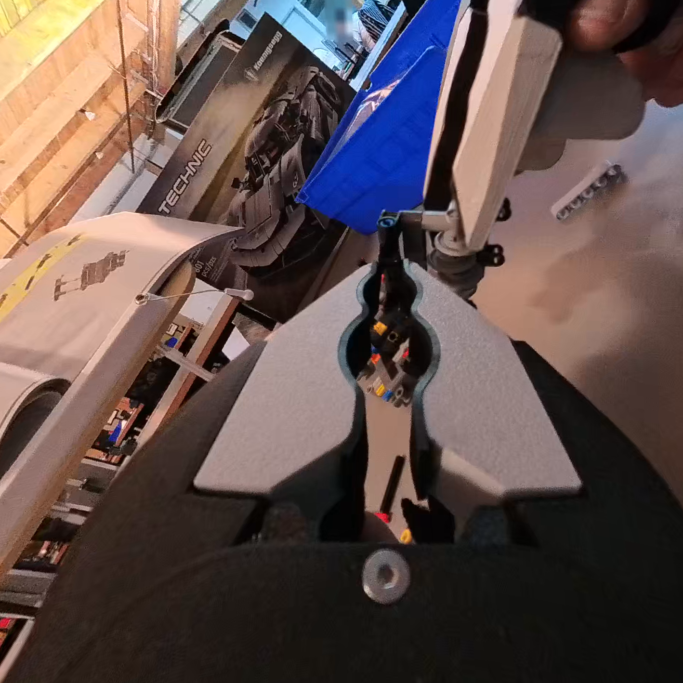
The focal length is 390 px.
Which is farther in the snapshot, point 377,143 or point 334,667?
point 377,143

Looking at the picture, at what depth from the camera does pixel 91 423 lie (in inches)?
13.19

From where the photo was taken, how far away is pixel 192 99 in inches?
30.05

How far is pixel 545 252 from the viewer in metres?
0.204

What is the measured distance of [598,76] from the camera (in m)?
0.108

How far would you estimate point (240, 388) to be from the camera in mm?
86

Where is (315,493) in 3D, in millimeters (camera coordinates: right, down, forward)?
(-4, 26, 72)

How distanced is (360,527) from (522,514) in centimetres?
14.8

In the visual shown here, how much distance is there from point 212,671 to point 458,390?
5.6 cm

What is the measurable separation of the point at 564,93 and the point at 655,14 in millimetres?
31

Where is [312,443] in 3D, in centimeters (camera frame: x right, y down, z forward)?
(-0.5, 1.8, 7.4)

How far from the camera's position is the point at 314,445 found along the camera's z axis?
0.240 ft

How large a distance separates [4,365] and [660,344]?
17.33 inches

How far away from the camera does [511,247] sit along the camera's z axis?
0.769ft

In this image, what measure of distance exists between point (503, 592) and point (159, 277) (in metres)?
0.402

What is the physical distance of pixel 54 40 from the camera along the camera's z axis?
400.4 cm

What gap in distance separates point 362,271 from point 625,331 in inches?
4.46

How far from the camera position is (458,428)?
7.3 cm

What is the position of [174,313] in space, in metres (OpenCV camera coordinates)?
(-0.154, -0.029, 0.388)
